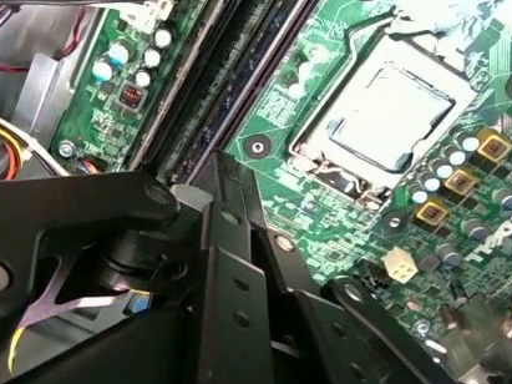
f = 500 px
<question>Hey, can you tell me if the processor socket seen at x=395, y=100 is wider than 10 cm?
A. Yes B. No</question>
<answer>B</answer>
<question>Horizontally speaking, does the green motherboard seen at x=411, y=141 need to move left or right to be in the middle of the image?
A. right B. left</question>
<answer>B</answer>
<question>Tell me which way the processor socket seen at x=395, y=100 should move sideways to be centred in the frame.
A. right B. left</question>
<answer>B</answer>
